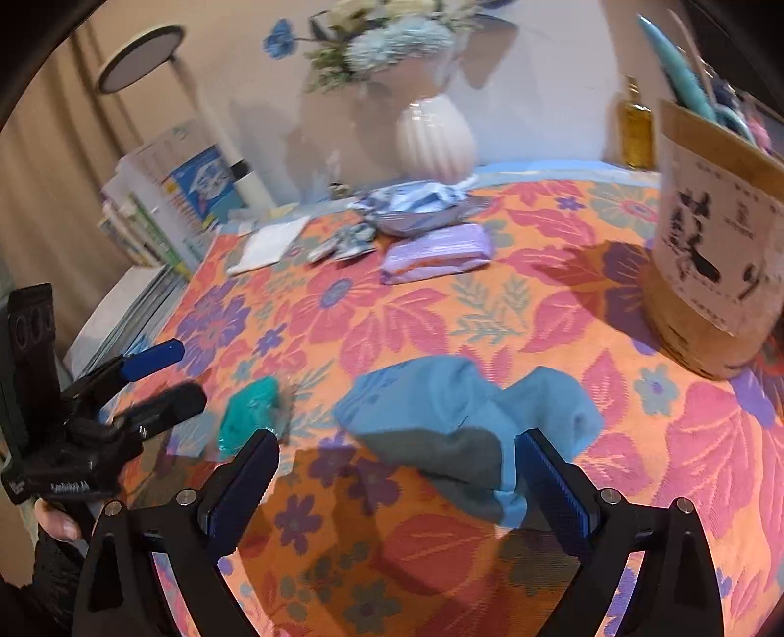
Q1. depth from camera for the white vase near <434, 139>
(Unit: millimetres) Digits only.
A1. 261

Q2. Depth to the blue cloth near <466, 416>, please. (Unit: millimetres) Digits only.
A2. 129

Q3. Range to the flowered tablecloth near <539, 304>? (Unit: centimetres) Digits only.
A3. 16.7

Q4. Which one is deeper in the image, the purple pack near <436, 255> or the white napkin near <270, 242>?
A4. white napkin

